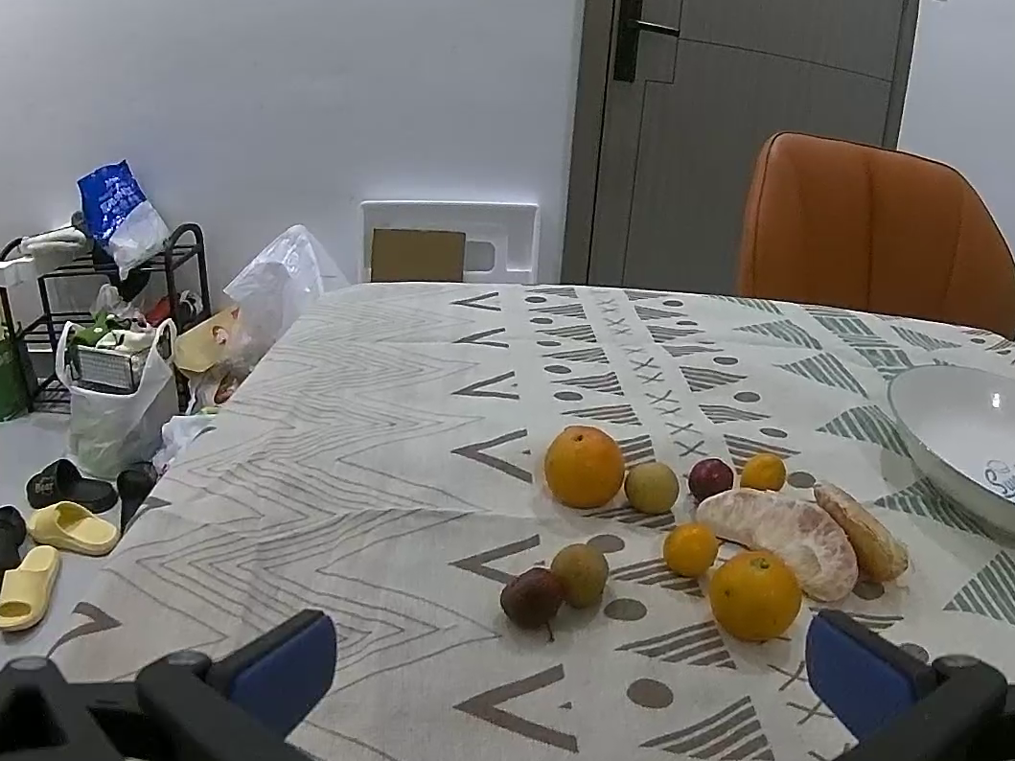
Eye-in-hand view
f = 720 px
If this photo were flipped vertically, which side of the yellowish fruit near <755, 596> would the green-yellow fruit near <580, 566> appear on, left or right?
left

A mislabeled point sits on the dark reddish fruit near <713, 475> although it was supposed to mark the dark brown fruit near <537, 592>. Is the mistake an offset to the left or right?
right

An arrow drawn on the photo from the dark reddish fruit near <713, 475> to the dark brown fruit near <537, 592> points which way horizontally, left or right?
left

